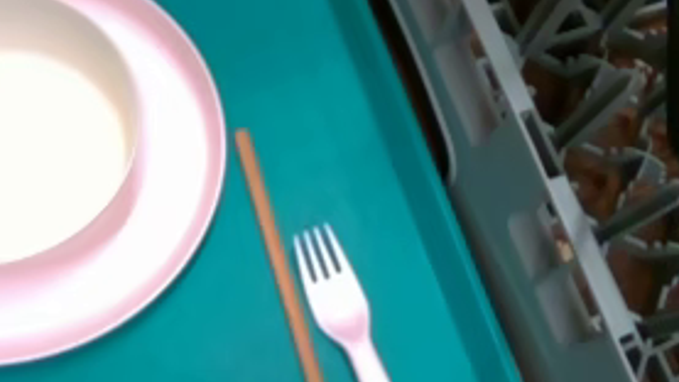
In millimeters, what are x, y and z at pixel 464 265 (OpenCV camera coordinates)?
(60, 36, 375)

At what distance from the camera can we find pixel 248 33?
412mm

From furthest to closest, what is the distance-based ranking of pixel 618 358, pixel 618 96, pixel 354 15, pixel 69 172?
1. pixel 354 15
2. pixel 69 172
3. pixel 618 96
4. pixel 618 358

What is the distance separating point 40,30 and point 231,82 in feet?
0.28

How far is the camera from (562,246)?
0.30 metres

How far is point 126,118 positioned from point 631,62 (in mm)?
262

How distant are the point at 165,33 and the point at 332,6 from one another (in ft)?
0.28

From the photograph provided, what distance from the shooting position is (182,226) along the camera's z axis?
371 millimetres

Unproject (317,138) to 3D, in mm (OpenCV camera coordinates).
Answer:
(-9, -25, 399)

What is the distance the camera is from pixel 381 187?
39.5cm

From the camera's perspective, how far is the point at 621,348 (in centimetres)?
28.1

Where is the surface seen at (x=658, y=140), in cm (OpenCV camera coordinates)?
(17.2, -2.8, 41.2)

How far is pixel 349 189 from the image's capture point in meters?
0.39

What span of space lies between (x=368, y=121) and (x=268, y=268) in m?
0.09

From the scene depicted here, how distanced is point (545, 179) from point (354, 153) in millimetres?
124

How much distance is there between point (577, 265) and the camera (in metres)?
0.29

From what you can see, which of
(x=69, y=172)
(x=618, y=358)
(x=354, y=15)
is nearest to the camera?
(x=618, y=358)

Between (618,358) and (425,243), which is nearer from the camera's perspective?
(618,358)

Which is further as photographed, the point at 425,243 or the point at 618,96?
the point at 425,243

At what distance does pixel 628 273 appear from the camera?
391mm

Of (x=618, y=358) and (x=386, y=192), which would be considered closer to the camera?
(x=618, y=358)

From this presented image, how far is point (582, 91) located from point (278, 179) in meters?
0.16

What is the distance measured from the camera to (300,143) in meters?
0.40
